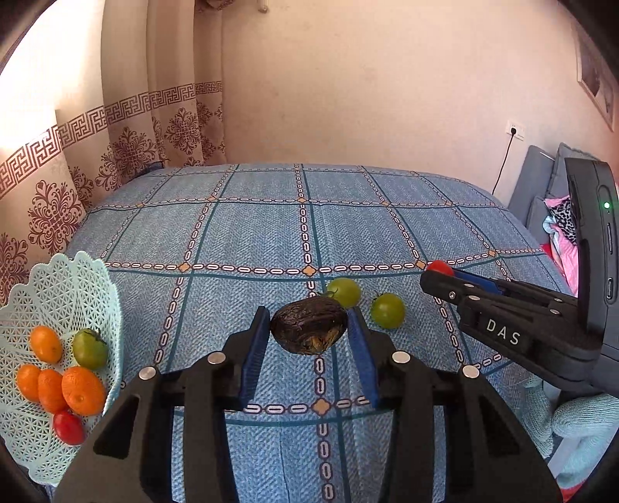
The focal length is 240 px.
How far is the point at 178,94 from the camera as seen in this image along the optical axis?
1.580ft

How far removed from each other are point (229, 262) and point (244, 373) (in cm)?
17.0

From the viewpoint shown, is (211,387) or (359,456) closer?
(211,387)

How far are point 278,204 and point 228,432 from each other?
268mm

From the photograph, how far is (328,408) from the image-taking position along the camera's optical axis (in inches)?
5.45

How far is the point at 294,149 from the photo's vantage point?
98.0 centimetres

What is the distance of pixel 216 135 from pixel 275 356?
988 millimetres

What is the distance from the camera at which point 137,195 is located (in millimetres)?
325

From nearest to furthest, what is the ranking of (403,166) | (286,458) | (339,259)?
1. (286,458)
2. (339,259)
3. (403,166)

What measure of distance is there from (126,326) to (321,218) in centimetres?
24.9

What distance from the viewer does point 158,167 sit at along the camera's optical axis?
44.2 centimetres

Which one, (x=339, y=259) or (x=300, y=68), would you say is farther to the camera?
(x=300, y=68)

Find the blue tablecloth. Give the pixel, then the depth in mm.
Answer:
[252, 231], 267 mm

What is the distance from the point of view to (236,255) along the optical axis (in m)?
0.238

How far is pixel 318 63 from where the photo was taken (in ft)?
2.400

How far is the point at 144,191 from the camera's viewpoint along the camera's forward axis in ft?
1.103

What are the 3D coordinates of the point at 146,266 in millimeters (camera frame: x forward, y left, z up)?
(216, 173, -13)

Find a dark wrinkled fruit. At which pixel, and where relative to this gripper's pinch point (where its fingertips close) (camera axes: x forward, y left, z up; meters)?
(308, 328), offset (-0.020, -0.001, -0.001)

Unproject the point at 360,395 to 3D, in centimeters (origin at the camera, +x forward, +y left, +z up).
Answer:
(14.5, -3.8, -10.0)

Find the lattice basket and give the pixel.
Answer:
[69, 286]
